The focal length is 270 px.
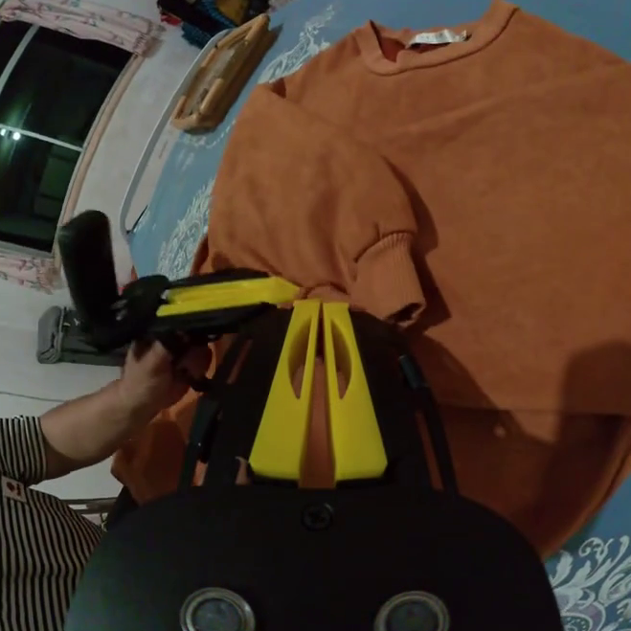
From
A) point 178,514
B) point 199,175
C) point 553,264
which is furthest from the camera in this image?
point 199,175

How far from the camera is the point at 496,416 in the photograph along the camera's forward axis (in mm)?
148

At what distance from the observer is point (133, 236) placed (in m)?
0.950

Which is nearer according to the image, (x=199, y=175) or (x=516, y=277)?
(x=516, y=277)

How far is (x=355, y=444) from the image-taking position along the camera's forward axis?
65 mm

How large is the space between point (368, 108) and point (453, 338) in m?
0.263

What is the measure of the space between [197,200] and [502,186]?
61.3cm

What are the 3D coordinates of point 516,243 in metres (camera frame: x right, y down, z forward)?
(0.136, -0.048, 0.147)

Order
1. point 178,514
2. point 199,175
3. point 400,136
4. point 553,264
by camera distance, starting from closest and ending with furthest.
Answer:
1. point 178,514
2. point 553,264
3. point 400,136
4. point 199,175

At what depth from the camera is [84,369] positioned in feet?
7.714

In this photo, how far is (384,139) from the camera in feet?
0.738

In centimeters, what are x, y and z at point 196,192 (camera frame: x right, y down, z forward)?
(-29.3, -30.0, 58.1)

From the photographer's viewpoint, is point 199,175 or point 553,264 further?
point 199,175

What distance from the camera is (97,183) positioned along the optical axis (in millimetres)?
2166

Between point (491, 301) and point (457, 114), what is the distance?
0.552ft

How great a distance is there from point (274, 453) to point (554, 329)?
17.4 centimetres

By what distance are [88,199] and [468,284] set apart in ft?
11.689

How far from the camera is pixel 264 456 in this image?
0.202 feet

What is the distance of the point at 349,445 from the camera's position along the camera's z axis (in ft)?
0.214

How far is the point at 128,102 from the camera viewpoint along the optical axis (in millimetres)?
1909

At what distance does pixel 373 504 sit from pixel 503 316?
0.510 feet

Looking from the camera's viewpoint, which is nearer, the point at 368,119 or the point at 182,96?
the point at 368,119

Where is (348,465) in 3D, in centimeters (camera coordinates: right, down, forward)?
(0.8, 3.8, 6.1)
